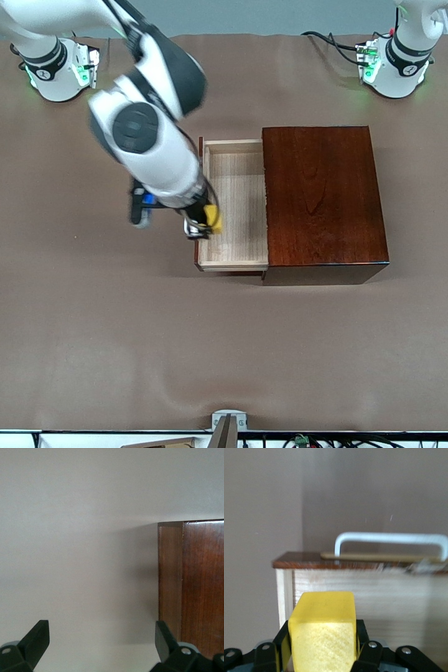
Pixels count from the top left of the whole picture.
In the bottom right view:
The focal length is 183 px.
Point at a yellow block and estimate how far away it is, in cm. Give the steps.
Pixel: (321, 631)
Opposite edges: (289, 634), (356, 632)
Size in pixels = sqrt((356 - 289)^2 + (634 - 632)^2) = 67 px
Physical size: about 4.9 cm
Distance from the camera = focal length * physical size / size in pixels = 183 * 4.9 / 67 = 13.4 cm
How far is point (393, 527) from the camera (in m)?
0.40
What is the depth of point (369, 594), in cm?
31.7
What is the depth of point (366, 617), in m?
0.33
